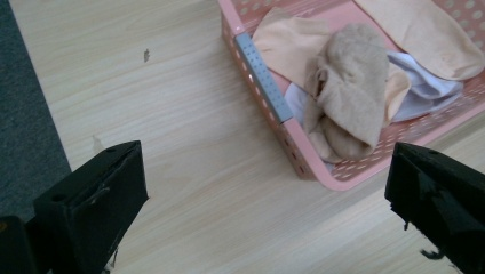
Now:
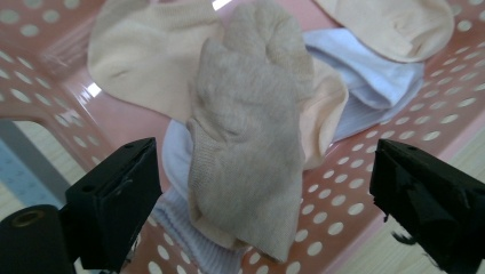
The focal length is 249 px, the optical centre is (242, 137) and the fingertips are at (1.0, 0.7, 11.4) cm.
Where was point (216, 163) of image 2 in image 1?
[337, 89]
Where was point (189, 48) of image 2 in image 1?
[308, 45]
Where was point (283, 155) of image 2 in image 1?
[375, 94]
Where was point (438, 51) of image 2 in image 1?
[473, 78]
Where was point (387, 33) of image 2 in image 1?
[437, 62]
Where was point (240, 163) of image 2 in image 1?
[351, 93]
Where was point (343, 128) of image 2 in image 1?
[402, 114]
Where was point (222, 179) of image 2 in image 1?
[340, 98]
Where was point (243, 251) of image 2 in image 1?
[335, 162]
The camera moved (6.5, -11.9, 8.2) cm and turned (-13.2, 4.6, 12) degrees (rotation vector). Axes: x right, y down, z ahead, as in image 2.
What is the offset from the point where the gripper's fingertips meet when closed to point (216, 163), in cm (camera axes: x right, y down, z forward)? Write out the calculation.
In image 1: (337, 89)
Lens distortion: small
With the camera's turn undone = (337, 89) rotated by (13.2, -4.6, -12) degrees = (303, 10)
Disparity in y = 10 - 163 = -153 px
Pixels from centre = 10 - 137 = -127 px
Depth = (focal length × move down - pixels from centre × move ahead) / disparity = (249 × (-11.9) - (-127) × 8.2) / (-153) = (-2963.1 - (-1041.4)) / (-153) = -1921.7 / (-153) = 12.6 cm
Right of the camera = (x - centre x) × depth / focal length = (216 - 242) × 12.6 / 249 = -1.3 cm
Down from the camera = (y - centre y) × depth / focal length = (163 - 137) × 12.6 / 249 = 1.3 cm
From the fingertips = (right, down, depth) - fingertips = (-1.3, 1.3, 12.6) - (1.0, 0.7, 11.4) = (-2.3, 0.6, 1.2) cm
Between the fingers? maybe
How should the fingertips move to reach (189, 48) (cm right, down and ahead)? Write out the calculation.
In image 1: (308, 45)
Lens distortion: small
With the camera's turn undone = (308, 45) rotated by (13.2, -4.6, -12) degrees = (265, -37)
Disparity in y = -37 - 48 = -85 px
Pixels from centre = -37 - 137 = -174 px
Depth = (focal length × move down - pixels from centre × move ahead) / disparity = (249 × (-11.9) - (-174) × 8.2) / (-85) = (-2963.1 - (-1426.8)) / (-85) = -1536.3 / (-85) = 18.1 cm
Right of the camera = (x - centre x) × depth / focal length = (189 - 242) × 18.1 / 249 = -3.9 cm
Down from the camera = (y - centre y) × depth / focal length = (48 - 137) × 18.1 / 249 = -6.5 cm
From the fingertips = (right, down, depth) - fingertips = (-3.9, -6.5, 18.1) - (1.0, 0.7, 11.4) = (-4.9, -7.2, 6.7) cm
Between the fingers? no
